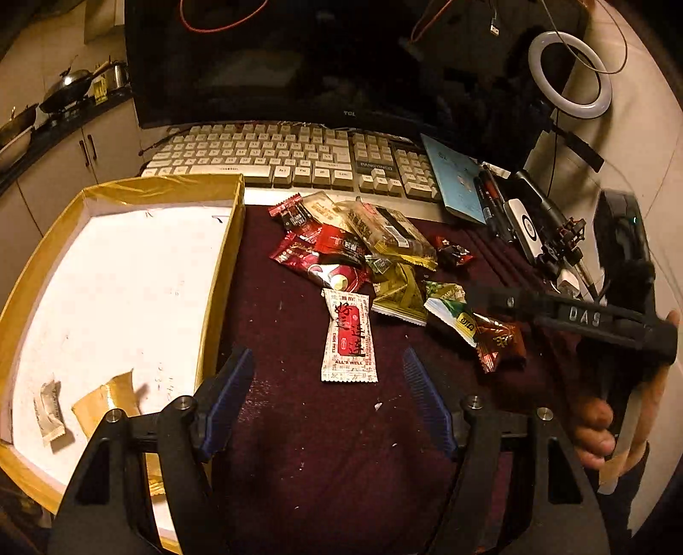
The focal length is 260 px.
Along the viewing direction, how far away is the keyboard at (295, 154)? Answer in millimeters.
Answer:
310
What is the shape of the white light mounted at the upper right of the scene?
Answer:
It is shaped like a ring.
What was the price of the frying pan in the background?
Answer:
The price of the pan cannot be determined from the photo.
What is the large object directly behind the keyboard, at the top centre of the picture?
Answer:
A dark monitor or television screen.
Estimate how far from the lens pixel (263, 292) is. Answer in millimeters.
Answer:
209
